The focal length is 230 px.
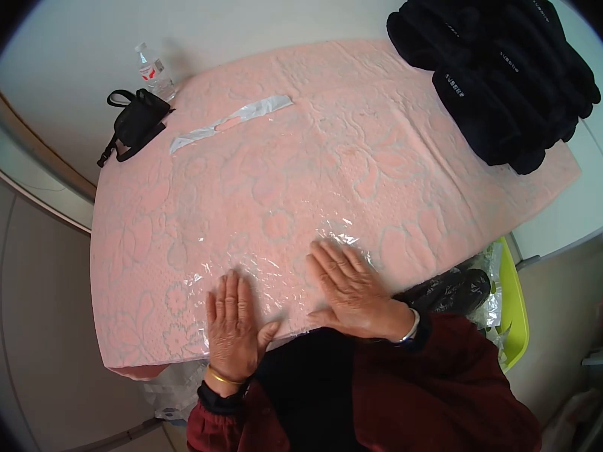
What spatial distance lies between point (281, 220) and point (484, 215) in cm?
40.0

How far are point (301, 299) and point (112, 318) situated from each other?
0.395 meters

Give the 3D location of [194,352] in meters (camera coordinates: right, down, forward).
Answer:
(-0.174, 0.202, 0.305)

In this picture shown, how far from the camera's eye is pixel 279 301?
0.333 meters

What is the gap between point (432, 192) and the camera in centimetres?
38.1

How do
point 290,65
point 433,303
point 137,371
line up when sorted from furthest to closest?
point 290,65 → point 433,303 → point 137,371

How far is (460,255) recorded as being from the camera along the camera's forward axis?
336 millimetres

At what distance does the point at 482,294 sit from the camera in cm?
49.6

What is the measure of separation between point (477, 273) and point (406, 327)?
1.442ft

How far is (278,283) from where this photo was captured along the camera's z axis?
0.343 meters

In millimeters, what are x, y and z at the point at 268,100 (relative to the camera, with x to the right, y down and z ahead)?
(-76, -291, 476)

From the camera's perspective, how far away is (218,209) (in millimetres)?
391

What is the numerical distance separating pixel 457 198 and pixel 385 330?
0.955 feet

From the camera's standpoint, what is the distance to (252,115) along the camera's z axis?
1.547 feet

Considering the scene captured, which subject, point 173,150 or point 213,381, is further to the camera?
point 173,150

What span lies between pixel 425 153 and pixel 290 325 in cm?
41.5

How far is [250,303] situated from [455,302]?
52.7 centimetres

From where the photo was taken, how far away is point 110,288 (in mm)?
347

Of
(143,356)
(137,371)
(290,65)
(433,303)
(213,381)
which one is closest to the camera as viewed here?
(213,381)

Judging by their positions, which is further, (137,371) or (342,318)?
(137,371)

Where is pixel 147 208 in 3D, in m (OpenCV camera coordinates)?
(-0.322, -0.039, 0.406)

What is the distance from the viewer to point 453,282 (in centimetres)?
51.3

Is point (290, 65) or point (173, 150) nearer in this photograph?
point (173, 150)
